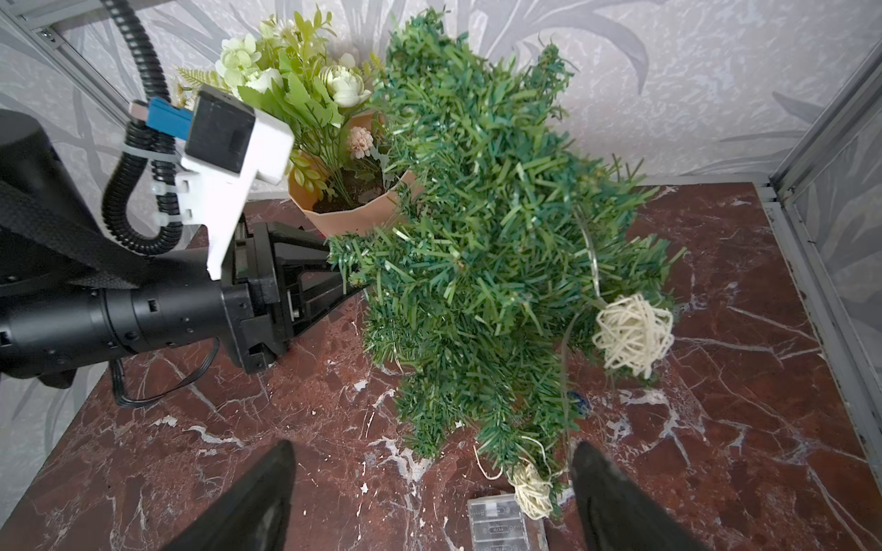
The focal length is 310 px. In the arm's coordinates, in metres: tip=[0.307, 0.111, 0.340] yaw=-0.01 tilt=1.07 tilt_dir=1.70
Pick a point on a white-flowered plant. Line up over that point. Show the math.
White-flowered plant: pixel (295, 81)
Where the gripper would land: (502, 489)
Offset right in the image ≈ -0.155 m
Offset up in the image ≈ 0.331 m
Image right, in the arm's axes = (cos(yaw), sin(yaw)) = (cos(-0.01), sin(-0.01)) = (1.000, -0.010)
Image up, in the arm's axes = (-sin(yaw), cos(yaw)) = (0.010, 1.000)
Move = offset right × image right + offset up × image up = -0.155 × (1.000, -0.010) + 0.331 × (0.010, 1.000) = (-0.152, 0.333) m
New position = tip + move = (0.307, 0.111) + (-0.152, 0.333) = (0.155, 0.444) m
Distance to move = √((-0.152)² + 0.333²) = 0.366 m
Lined up already (within 0.02 m)? 0.366 ≥ 0.02, so no
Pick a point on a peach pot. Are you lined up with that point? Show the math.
Peach pot: pixel (364, 212)
Where the gripper would land: (502, 489)
Offset right in the image ≈ -0.127 m
Offset up in the image ≈ 0.270 m
Image right, in the arm's axes = (cos(yaw), sin(yaw)) = (cos(-0.01), sin(-0.01)) = (1.000, -0.010)
Image up, in the arm's axes = (-sin(yaw), cos(yaw)) = (0.010, 1.000)
Move = offset right × image right + offset up × image up = -0.127 × (1.000, -0.010) + 0.270 × (0.010, 1.000) = (-0.124, 0.271) m
New position = tip + move = (0.307, 0.111) + (-0.124, 0.271) = (0.183, 0.382) m
Distance to move = √((-0.124)² + 0.271²) = 0.298 m
Lined up (within 0.02 m)? 0.298 ≥ 0.02, so no
